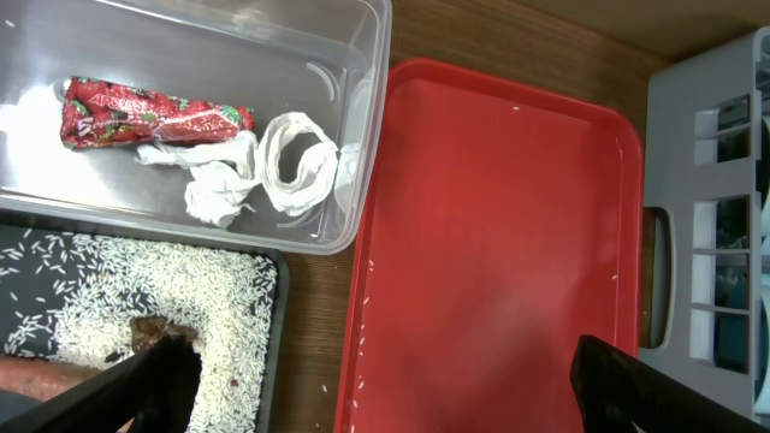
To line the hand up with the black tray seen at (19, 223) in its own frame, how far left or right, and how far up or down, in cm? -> 26.0 centimetres to the left and 5.2 centimetres down
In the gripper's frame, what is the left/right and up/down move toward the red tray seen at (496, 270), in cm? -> 10.6 centimetres to the right and 13.7 centimetres down
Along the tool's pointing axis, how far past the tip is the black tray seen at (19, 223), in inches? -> about 6.9 inches
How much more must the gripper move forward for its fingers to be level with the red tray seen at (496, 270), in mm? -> about 242 millimetres
